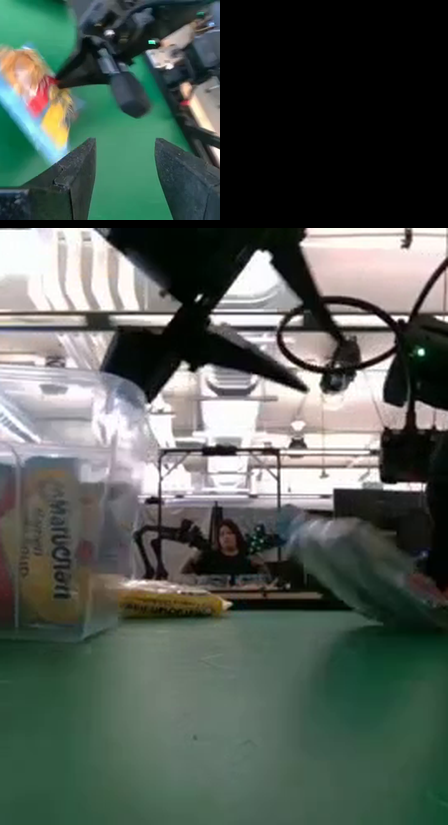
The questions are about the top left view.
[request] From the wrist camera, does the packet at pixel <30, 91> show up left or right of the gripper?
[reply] From what I can see, left.
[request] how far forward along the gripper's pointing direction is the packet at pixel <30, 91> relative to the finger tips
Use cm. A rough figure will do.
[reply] Something like 11 centimeters.
